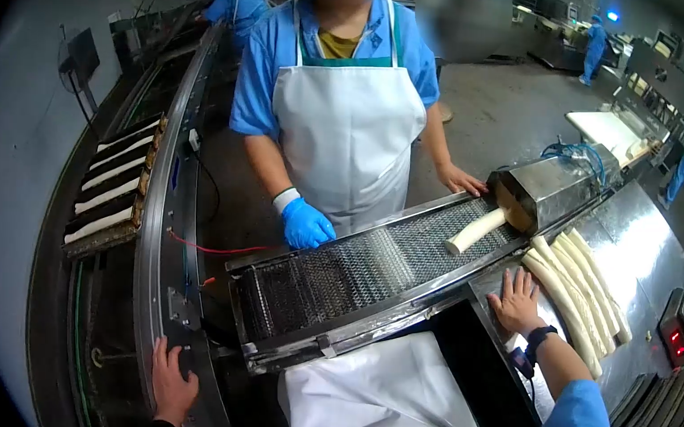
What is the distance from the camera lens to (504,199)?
2.147ft

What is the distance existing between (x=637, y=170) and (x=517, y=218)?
47.71 inches

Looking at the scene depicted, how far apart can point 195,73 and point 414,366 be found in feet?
6.320

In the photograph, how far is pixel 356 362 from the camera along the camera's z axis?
63.8cm

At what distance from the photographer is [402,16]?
18.81 inches

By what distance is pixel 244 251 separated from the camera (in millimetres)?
712

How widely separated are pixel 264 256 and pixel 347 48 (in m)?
0.525

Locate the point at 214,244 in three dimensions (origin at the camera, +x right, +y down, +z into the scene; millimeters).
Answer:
(-971, 241, 1923)

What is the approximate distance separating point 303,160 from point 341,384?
54.0cm

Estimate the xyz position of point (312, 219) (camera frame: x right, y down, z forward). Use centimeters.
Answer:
(-6.7, 1.4, 61.6)

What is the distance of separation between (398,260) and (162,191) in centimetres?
75.1

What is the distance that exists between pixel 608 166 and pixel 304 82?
110.7 cm

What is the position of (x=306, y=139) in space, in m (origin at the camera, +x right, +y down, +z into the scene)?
(-0.079, -0.158, 0.574)

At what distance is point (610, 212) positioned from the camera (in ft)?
2.182

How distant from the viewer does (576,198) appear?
2.024 feet

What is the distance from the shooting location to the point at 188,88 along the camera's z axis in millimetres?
1258

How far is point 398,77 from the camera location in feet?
1.696

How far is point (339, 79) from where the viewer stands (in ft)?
1.585
